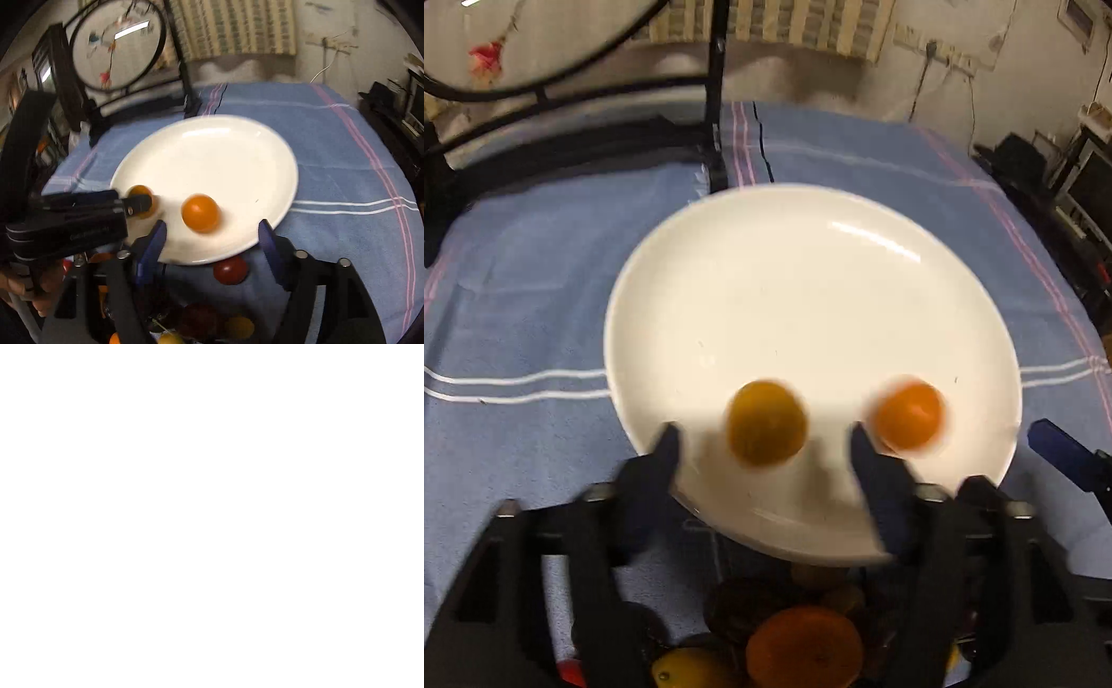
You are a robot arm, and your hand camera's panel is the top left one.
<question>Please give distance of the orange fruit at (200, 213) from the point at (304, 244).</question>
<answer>Straight line: 11.3 cm.</answer>
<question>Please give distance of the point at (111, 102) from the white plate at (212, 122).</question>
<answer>Straight line: 33.6 cm.</answer>
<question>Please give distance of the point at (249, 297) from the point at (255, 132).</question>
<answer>Straight line: 22.6 cm.</answer>
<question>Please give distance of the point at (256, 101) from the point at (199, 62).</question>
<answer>Straight line: 71.5 cm.</answer>
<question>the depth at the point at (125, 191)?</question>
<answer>Depth: 21.7 cm.</answer>
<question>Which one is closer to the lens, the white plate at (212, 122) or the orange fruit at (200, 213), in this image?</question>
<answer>Looks like the orange fruit.</answer>
